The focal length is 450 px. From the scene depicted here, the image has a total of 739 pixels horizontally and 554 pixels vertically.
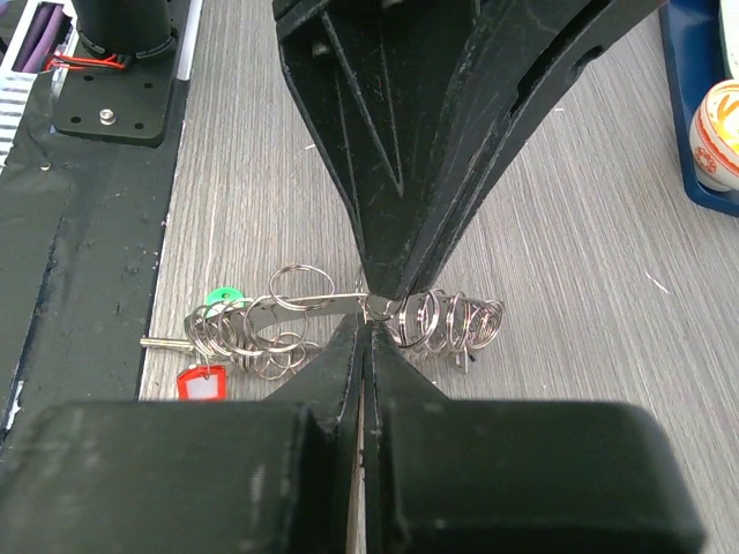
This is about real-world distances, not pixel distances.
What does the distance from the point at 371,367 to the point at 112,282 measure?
228 millimetres

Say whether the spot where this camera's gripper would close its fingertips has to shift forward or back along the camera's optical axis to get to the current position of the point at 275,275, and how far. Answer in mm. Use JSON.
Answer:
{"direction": "forward", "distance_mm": 140}

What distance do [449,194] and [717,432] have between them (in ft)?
1.070

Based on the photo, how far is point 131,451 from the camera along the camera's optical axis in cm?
3.2

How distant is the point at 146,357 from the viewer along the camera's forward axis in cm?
25.5

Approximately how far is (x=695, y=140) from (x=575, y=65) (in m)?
0.393

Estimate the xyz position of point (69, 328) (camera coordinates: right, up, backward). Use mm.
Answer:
(-169, -29, -252)

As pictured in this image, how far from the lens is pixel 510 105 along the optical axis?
98 mm

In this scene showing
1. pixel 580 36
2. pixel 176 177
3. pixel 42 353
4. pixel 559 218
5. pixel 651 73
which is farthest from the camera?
pixel 651 73

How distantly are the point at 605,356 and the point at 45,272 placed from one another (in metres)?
0.366

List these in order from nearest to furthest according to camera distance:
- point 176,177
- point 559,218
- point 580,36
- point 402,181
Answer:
1. point 580,36
2. point 402,181
3. point 176,177
4. point 559,218

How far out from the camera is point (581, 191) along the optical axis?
0.388 metres

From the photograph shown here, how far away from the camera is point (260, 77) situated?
0.366 m

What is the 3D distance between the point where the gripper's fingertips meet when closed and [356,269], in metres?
0.161

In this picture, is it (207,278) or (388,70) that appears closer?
(388,70)

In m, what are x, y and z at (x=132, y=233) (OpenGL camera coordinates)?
(-0.151, 0.027, -0.284)

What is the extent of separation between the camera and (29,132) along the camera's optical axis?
0.982ft

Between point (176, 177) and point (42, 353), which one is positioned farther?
point (176, 177)

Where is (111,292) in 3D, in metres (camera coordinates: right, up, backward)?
(-0.154, -0.010, -0.265)

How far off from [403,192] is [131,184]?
0.251 meters

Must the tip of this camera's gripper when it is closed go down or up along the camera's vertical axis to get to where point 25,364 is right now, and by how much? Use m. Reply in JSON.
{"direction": "down", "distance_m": 0.029}

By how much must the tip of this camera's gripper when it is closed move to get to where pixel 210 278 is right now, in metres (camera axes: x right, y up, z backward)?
(-0.098, 0.017, -0.134)

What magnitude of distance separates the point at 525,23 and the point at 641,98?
0.486 metres

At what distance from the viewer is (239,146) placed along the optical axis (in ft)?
1.090

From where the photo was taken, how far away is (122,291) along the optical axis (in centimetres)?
26.7

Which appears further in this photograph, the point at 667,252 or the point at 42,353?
the point at 667,252

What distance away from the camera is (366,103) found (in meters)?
0.109
